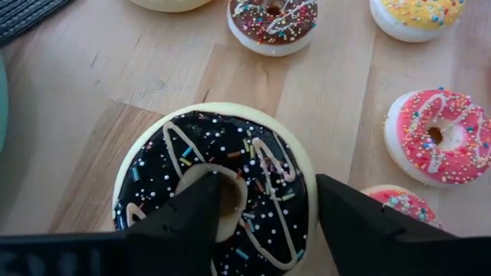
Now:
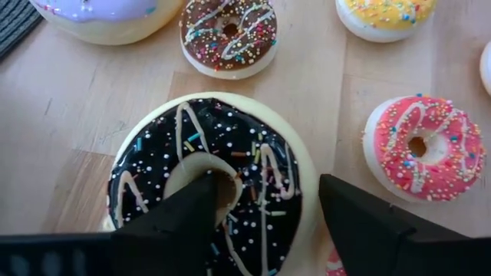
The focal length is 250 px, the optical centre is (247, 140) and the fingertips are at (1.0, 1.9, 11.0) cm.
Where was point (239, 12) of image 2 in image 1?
out of view
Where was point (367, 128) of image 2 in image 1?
[390, 113]
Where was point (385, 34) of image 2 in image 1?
[414, 32]
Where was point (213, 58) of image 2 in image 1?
[258, 31]
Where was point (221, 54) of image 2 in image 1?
[266, 29]
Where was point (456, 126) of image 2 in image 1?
[473, 118]
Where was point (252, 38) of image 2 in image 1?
[295, 18]
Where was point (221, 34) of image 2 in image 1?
[266, 12]
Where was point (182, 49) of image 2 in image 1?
[228, 22]
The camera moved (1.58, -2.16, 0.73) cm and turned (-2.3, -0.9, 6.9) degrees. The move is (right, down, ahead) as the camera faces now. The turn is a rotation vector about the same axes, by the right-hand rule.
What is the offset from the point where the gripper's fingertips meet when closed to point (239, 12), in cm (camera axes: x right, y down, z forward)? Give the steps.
In image 1: out of view, so can't triangulate
Depth by eye: about 11.6 cm
Right of the camera = (x - centre x) * depth / focal length = (239 - 247) * 11.6 / 250 = -0.4 cm
Down from the camera = (y - centre y) * depth / focal length = (12 - 140) * 11.6 / 250 = -5.9 cm
From the fingertips = (right, down, depth) - fingertips = (-0.4, -5.9, 11.6) - (1.0, 1.9, 11.0) = (-1.4, -7.8, 0.6) cm
Between the fingers? no
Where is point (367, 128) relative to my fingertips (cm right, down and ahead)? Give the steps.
In image 1: (390, 113)
Lens distortion: small
Corrected for the turn = (390, 113) rotated by (2.3, 0.9, -6.9) degrees = (391, 85)
Disparity in y = 85 - 128 = -43 px
Pixels from centre = 85 - 140 = -55 px
Depth = (focal length * move down - pixels from centre * move ahead) / disparity = (250 * (-2.16) - (-55) * 0.73) / (-43) = (-540 - (-40.15)) / (-43) = -499.85 / (-43) = 11.6 cm
Right of the camera = (x - centre x) * depth / focal length = (367 - 247) * 11.6 / 250 = 5.6 cm
Down from the camera = (y - centre y) * depth / focal length = (128 - 140) * 11.6 / 250 = -0.6 cm
From the fingertips = (right, down, depth) - fingertips = (5.6, -0.6, 11.6) - (1.0, 1.9, 11.0) = (4.6, -2.5, 0.6) cm
Between the fingers? no
